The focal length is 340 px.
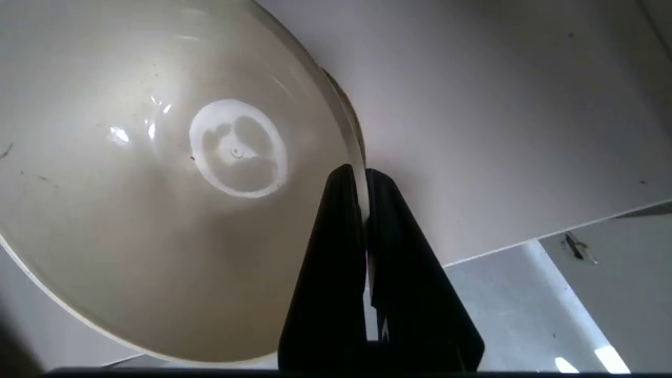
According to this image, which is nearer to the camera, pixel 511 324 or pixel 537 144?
pixel 537 144

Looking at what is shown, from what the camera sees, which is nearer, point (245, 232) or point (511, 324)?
point (245, 232)

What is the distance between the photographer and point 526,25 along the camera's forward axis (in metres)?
0.178

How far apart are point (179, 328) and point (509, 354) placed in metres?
0.505

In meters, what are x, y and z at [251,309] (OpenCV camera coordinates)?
(-0.038, 0.057, 0.159)

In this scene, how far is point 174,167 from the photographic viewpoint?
0.607 ft

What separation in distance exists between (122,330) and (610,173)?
231mm

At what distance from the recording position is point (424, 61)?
19.2cm

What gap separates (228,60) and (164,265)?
0.106 metres

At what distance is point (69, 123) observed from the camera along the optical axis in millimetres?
158

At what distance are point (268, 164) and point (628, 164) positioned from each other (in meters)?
0.167

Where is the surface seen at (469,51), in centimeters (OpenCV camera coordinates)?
(7.3, -7.3, 18.6)

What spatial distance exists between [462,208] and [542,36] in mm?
97

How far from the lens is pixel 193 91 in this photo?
0.170m

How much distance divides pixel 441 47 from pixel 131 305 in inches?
8.11

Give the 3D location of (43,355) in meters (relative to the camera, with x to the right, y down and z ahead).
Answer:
(-0.210, 0.122, 0.248)

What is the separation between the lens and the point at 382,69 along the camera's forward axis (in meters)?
0.198

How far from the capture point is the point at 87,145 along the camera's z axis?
165mm

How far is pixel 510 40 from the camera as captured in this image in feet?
0.589

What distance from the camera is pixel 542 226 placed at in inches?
6.32

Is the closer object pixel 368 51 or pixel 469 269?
pixel 368 51
